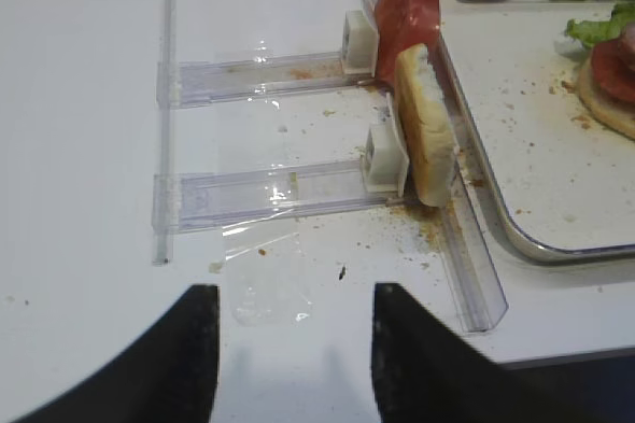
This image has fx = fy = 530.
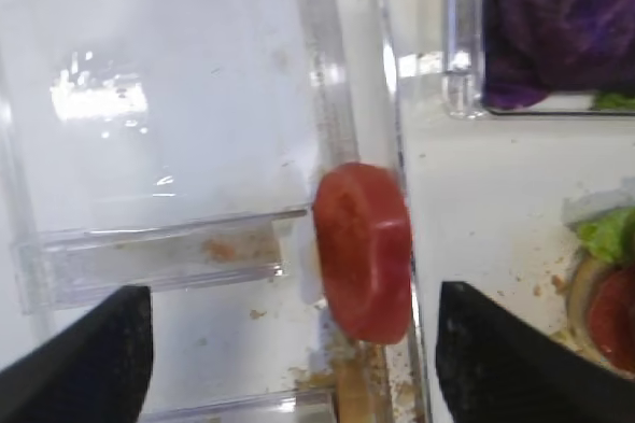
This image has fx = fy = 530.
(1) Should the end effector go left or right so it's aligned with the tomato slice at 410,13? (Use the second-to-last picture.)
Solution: Right
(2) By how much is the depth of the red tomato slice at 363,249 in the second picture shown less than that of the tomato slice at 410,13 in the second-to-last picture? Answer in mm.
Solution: 100 mm
